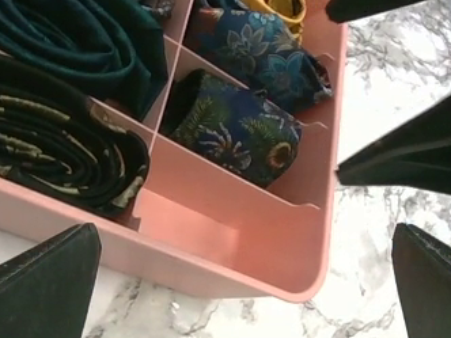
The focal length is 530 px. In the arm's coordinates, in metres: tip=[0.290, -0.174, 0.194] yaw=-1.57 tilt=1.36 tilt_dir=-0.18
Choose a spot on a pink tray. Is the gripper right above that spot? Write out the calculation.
Pink tray: pixel (204, 234)
Where the gripper would land: (25, 313)
Error right in the picture ≈ 0.107 m
Error up in the picture ≈ 0.064 m
Picture right, in the arm's axes = (cos(yaw), sin(yaw)) = (cos(-1.57), sin(-1.57)) = (0.001, -1.000)
Picture up, in the arm's axes = (-sin(yaw), cos(yaw)) = (1.000, 0.001)
Move = error right × picture right + error up × picture up = 0.107 × (0.001, -1.000) + 0.064 × (1.000, 0.001) = (0.064, -0.107) m
New position = tip + move = (0.290, -0.174) + (0.064, -0.107) = (0.354, -0.281) m
Distance to move = √(0.064² + (-0.107)²) = 0.125 m
Lined up (within 0.02 m)? 0.125 ≥ 0.02, so no
